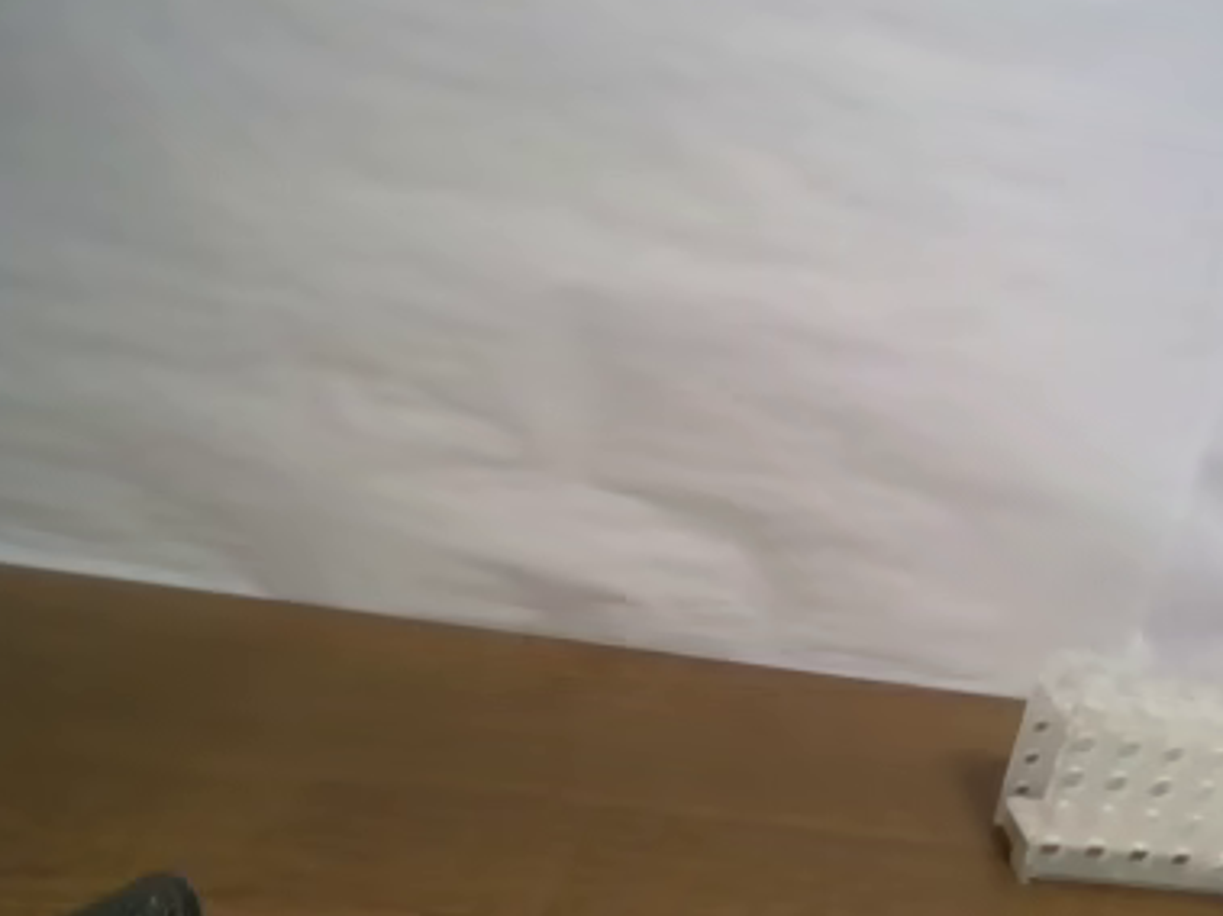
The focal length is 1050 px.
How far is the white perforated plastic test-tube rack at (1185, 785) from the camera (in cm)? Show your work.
True span ~ 9.8 cm
Opposite edges: (1207, 887), (1222, 687)
Apparent span = sqrt((1222 - 1207)**2 + (887 - 687)**2) = 201 px
Distance from the camera = focal length * true span / apparent span = 1050 * 9.8 / 201 = 51.2 cm
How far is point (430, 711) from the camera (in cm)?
57.2
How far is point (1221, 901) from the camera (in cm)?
51.2
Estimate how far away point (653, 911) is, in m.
0.452
